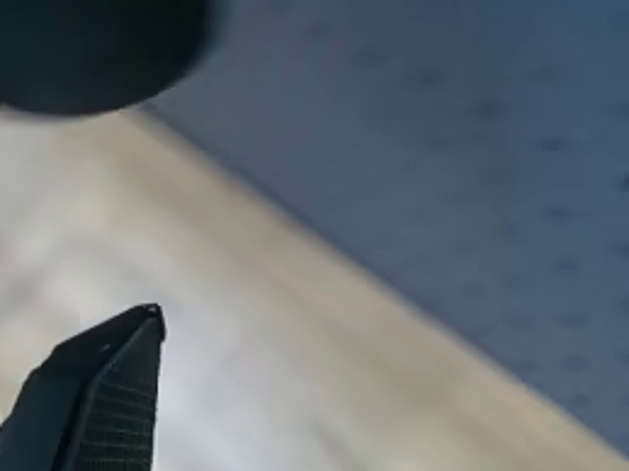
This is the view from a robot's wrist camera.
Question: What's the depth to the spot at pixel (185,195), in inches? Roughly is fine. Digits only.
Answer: 19

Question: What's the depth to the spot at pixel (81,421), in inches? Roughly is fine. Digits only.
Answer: 4

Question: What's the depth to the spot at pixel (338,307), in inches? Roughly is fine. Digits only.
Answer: 16

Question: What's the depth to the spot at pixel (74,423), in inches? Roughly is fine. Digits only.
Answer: 4

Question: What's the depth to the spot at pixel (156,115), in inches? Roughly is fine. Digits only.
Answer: 20

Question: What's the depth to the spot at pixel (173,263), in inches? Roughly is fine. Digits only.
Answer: 18

